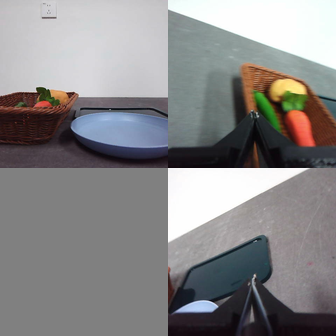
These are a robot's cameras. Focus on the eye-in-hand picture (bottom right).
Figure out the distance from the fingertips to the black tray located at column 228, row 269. Approx. 267 mm.
